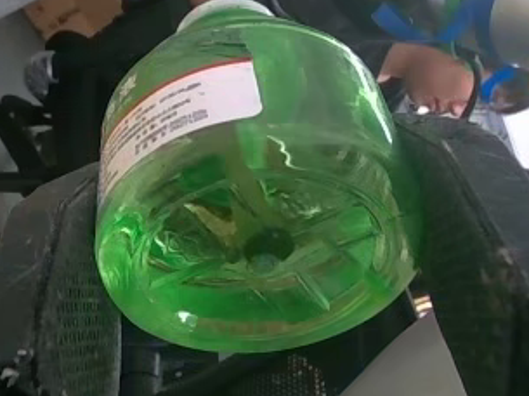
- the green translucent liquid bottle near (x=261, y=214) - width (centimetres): 4
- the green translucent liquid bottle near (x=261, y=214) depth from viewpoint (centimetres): 9
